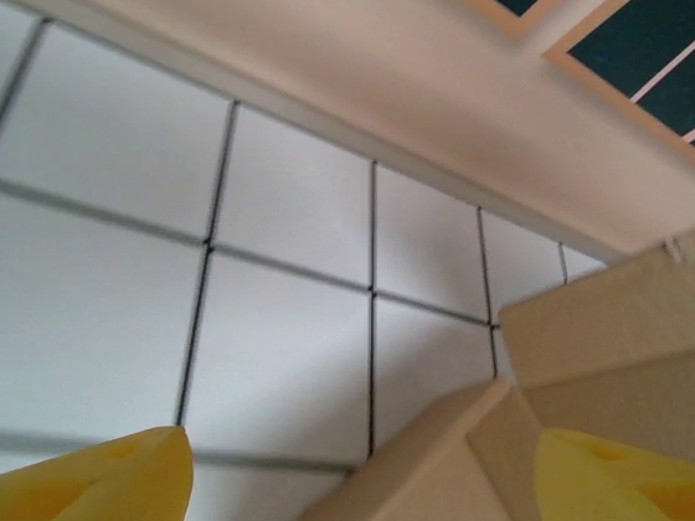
What's the camera's distance to point (129, 375)?
(A) 14.2 centimeters
(B) 20.6 centimeters
B
Next, the distance between the paper box at (457, 493) and point (390, 21).
(A) 27.4 centimeters
(B) 212.2 centimeters
(C) 54.2 centimeters
(D) 107.2 centimeters
A
Need depth of point (667, 258) from the camera.
(A) 18.0 centimeters
(B) 86.8 centimeters
(C) 8.2 centimeters
(D) 39.5 centimeters
A
